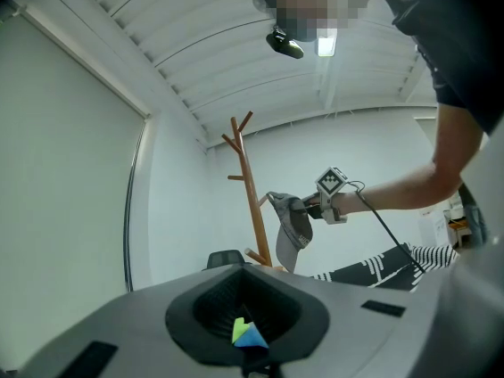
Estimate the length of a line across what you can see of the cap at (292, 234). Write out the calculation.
Actual size ≈ 22.3 cm
Opposite edges: (286, 193), (297, 259)
Size in the image = √((297 - 286)² + (259 - 193)²) = 67 px
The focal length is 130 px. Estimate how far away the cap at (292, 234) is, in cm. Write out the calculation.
Depth = focal length · actual size / size in the image = 130 · 22.3 / 67 = 43.3 cm
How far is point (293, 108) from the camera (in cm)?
192.4
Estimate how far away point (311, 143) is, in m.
1.900
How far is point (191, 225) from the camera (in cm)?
139.5
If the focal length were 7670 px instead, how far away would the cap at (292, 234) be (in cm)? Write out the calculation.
Depth = focal length · actual size / size in the image = 7670 · 22.3 / 67 = 2552.9 cm
